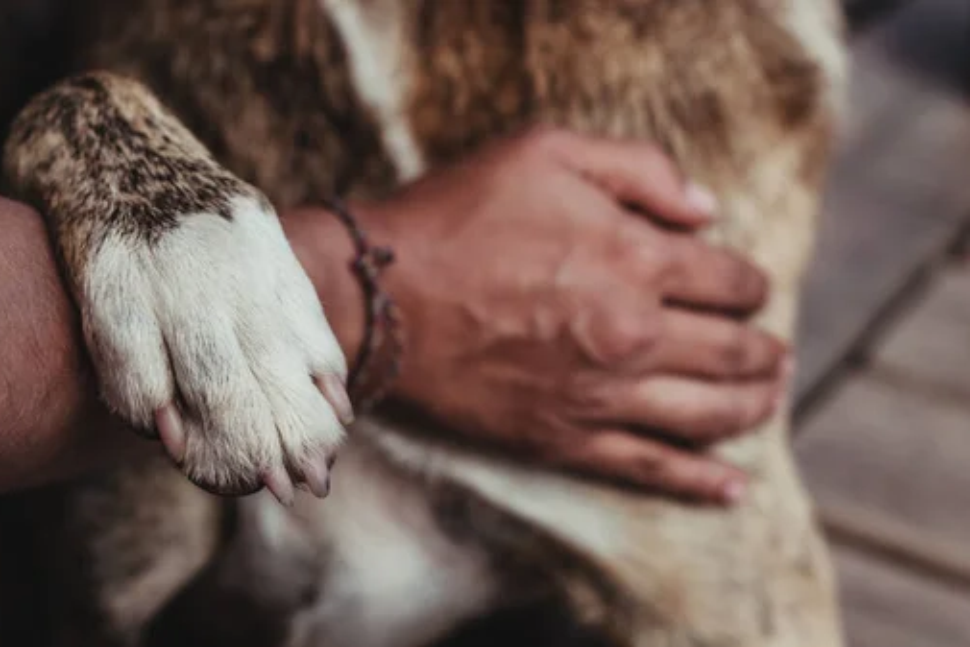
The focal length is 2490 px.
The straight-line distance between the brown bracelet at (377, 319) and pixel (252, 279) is 10 cm.
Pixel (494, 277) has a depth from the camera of 79 cm.
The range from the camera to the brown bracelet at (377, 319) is 76 cm.
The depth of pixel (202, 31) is 82 cm.
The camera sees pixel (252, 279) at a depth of 66 cm.
